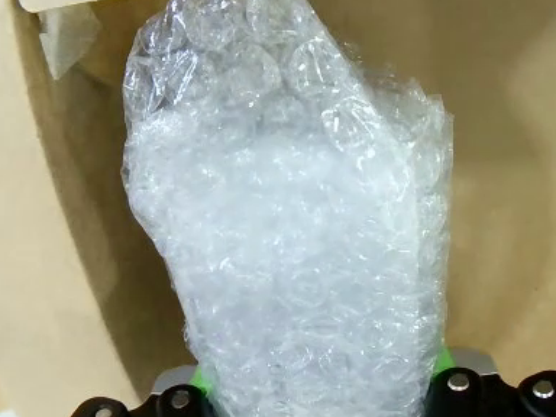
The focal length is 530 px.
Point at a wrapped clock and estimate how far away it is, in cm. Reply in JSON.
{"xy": [290, 242], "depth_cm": 9.1}
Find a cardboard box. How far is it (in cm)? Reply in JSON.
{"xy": [549, 112], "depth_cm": 17.1}
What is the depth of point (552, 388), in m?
0.097
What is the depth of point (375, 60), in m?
0.170
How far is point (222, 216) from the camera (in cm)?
9.0
